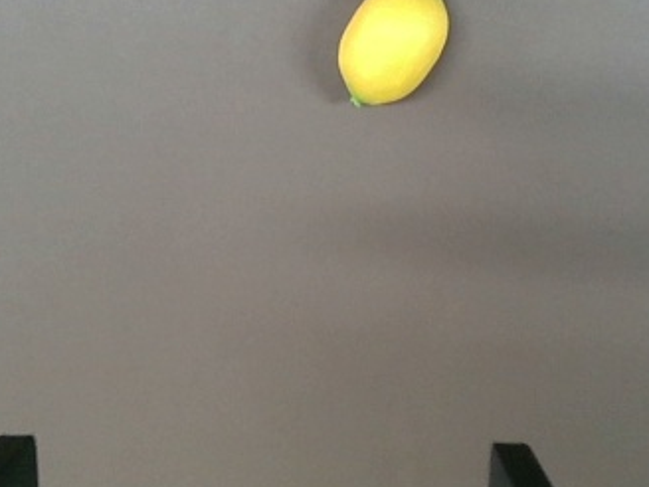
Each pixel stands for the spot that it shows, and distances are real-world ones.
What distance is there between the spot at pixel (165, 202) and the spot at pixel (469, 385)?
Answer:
~11.0 inches
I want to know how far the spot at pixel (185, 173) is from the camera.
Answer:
Roughly 22.3 inches.
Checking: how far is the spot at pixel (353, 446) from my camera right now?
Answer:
Around 25.3 inches.
